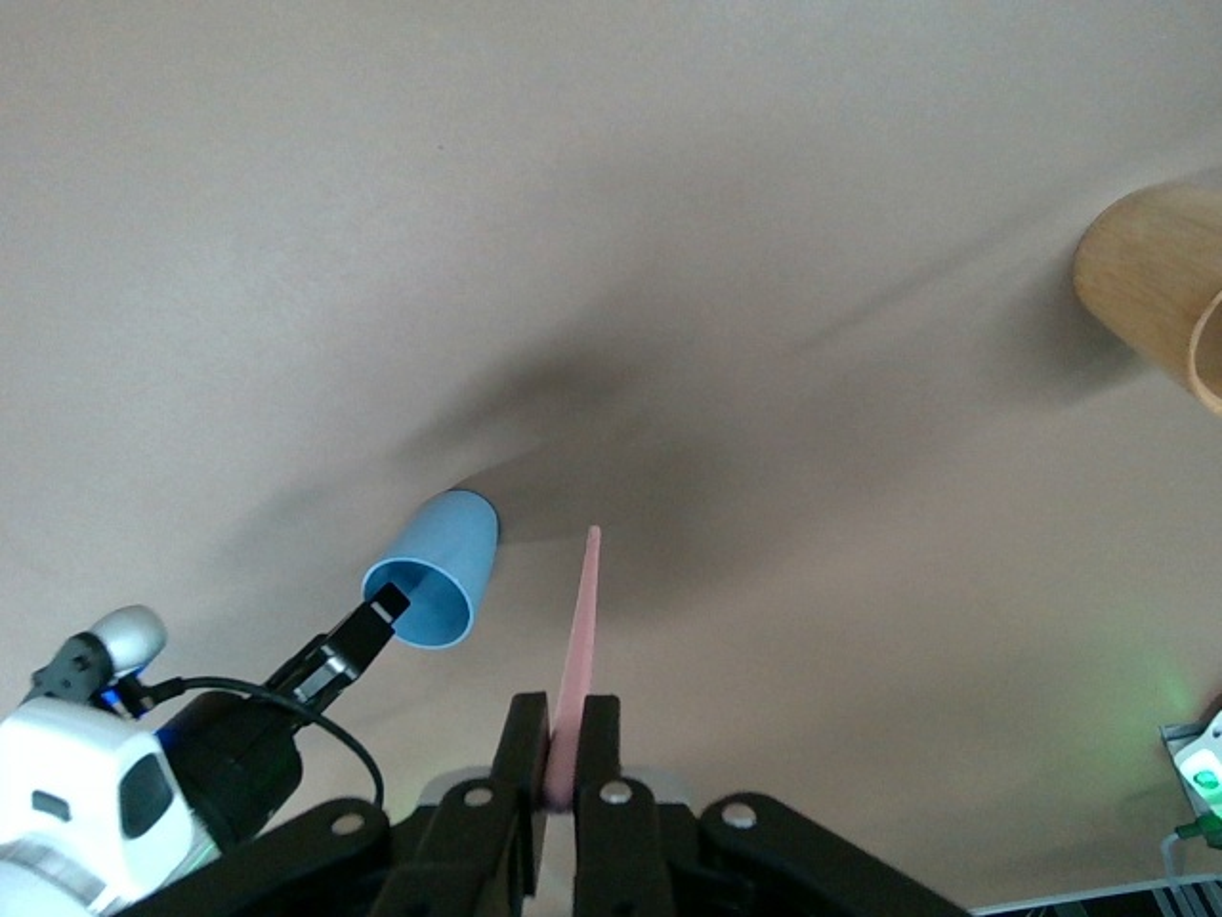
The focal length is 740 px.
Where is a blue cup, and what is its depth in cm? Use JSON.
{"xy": [440, 562], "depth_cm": 45.7}
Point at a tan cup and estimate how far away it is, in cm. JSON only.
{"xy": [1148, 262], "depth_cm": 36.0}
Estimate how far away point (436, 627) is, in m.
0.494
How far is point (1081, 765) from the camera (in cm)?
62.8
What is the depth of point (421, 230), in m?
0.460
